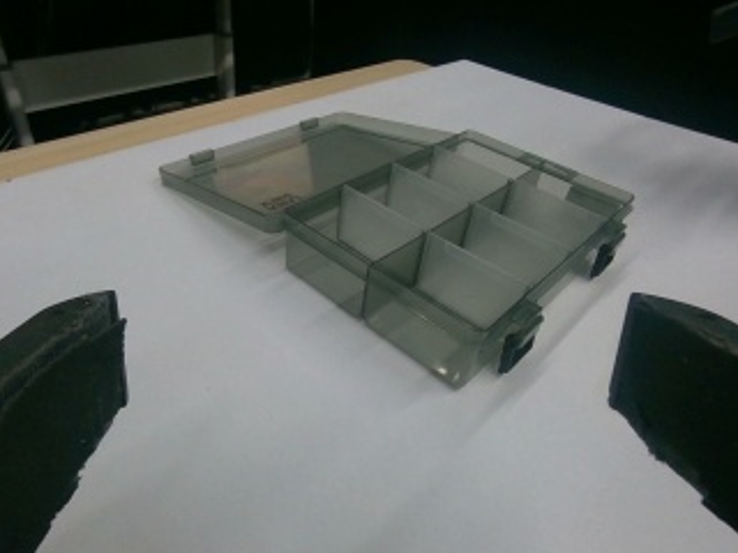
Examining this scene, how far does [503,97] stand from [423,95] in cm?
9.7

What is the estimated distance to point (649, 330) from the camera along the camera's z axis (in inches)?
3.39

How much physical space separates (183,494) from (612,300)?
26.9 centimetres

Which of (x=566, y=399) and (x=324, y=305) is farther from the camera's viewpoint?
(x=324, y=305)

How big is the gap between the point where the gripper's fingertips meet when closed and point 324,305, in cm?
17.2

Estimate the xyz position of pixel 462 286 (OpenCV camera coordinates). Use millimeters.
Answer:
(50, 6, 277)

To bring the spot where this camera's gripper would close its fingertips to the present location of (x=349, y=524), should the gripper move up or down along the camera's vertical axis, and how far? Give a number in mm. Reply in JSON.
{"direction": "down", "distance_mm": 89}

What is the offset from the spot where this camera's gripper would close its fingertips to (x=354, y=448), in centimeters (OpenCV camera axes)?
(-0.6, 6.7, 10.4)

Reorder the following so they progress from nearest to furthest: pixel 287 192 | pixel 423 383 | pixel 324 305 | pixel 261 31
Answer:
pixel 423 383 → pixel 324 305 → pixel 287 192 → pixel 261 31

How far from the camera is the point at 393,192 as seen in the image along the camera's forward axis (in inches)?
13.66

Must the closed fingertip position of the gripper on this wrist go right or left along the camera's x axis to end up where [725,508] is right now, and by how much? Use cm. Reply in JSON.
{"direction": "right", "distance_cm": 5.1}

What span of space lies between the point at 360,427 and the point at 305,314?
0.248ft

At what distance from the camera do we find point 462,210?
11.91 inches

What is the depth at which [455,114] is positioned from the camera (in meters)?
0.542

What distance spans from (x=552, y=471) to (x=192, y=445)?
15.6 centimetres

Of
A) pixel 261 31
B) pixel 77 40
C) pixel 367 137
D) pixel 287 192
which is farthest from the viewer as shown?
pixel 261 31

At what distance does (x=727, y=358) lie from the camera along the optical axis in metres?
0.074

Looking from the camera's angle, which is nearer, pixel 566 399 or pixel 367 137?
pixel 566 399

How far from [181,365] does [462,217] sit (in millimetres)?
181

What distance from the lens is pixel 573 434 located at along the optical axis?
24.1 centimetres

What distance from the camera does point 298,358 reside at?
0.252 meters

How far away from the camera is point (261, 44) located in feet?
6.660

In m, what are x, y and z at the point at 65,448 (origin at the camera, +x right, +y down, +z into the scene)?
(-0.041, 0.023, 0.064)

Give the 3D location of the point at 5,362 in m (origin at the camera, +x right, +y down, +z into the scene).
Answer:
(-0.045, 0.011, 0.057)

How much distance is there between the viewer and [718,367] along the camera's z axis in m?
0.075

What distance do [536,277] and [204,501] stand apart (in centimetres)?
21.5

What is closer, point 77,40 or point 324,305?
point 324,305
